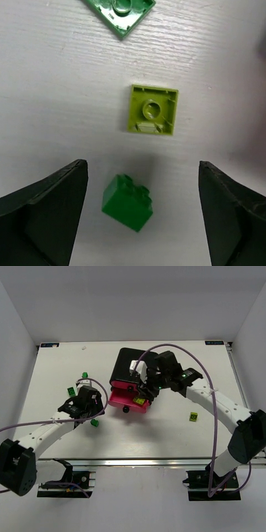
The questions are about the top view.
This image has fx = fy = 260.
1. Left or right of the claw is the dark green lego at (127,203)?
Left!
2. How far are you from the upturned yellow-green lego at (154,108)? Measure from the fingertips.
That's about 51 millimetres.
